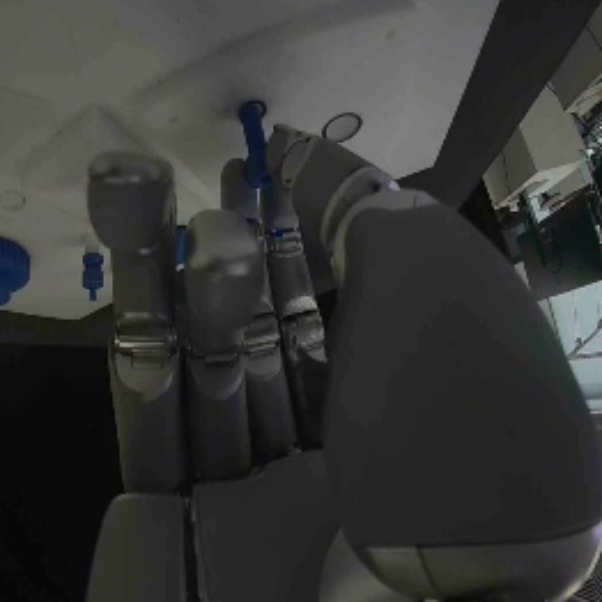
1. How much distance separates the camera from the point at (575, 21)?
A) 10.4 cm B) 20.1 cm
A
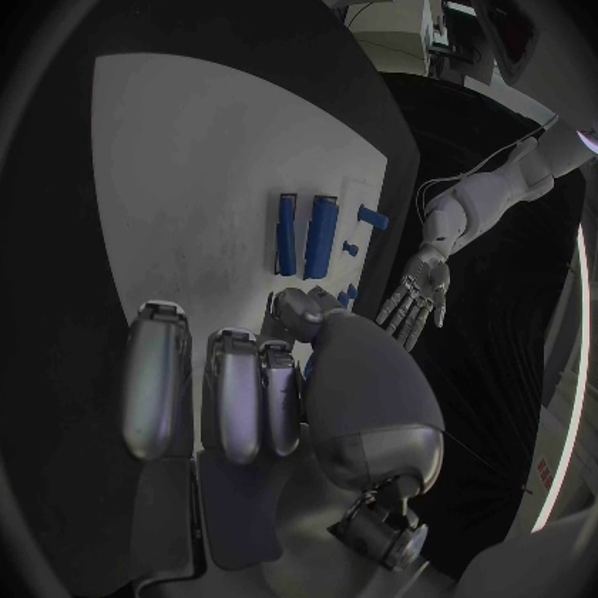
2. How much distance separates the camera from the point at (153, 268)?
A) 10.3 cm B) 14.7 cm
A
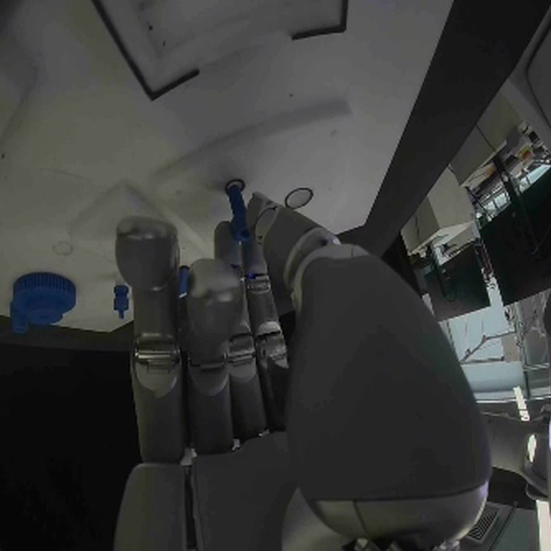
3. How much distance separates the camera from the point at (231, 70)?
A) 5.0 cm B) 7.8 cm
B
